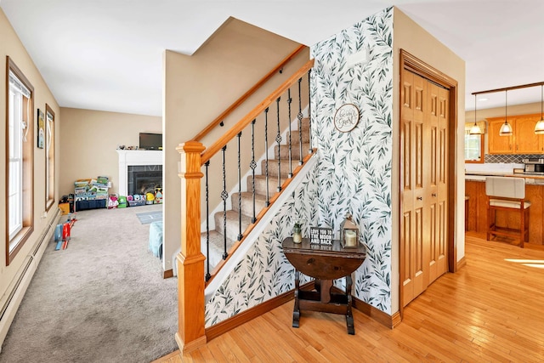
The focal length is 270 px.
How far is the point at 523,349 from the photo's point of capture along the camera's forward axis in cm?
173

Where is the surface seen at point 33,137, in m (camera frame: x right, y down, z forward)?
(-2.98, -0.55, 3.32)

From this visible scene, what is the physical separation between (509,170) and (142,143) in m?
8.97

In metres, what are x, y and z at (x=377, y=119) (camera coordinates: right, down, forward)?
(0.81, -0.47, 2.03)

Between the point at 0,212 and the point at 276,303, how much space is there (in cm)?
230

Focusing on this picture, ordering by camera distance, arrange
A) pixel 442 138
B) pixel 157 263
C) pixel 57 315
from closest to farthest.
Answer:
pixel 57 315 → pixel 442 138 → pixel 157 263

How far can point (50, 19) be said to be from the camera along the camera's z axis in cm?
236

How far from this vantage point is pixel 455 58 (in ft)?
9.00

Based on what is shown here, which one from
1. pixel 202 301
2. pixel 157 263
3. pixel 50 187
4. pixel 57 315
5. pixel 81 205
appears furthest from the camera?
pixel 81 205

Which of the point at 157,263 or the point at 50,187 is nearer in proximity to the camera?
the point at 157,263

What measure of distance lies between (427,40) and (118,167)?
7.15m

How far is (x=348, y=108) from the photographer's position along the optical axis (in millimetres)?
2205

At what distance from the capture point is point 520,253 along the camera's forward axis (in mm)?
3379

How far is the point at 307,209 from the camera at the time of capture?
7.95 ft

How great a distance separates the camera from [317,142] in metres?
2.54

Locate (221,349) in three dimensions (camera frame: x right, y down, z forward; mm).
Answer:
(-333, 1109, 1750)

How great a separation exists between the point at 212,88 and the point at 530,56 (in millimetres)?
3483

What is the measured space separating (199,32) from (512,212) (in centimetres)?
493

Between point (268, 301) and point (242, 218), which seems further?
point (242, 218)

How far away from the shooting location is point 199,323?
5.81 feet

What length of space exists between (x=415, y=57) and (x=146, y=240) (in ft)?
13.6

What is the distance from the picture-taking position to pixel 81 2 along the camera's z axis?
2074 millimetres
